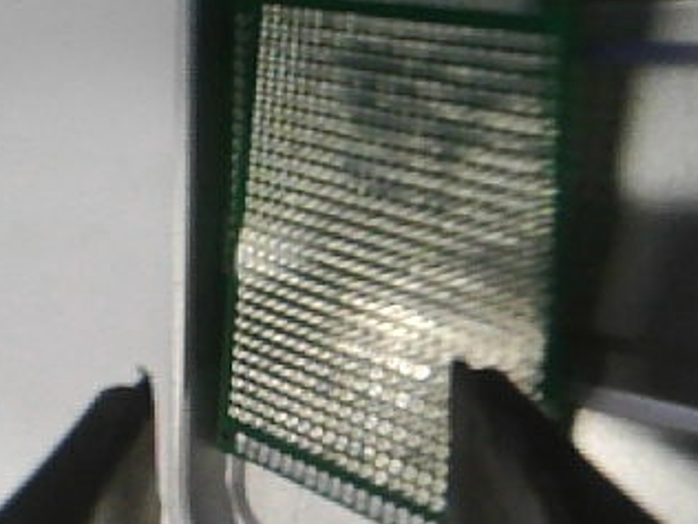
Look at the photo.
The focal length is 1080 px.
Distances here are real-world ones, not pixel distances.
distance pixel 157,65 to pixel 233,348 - 2.1 in
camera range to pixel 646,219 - 5.4 in
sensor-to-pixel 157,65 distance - 7.6 in
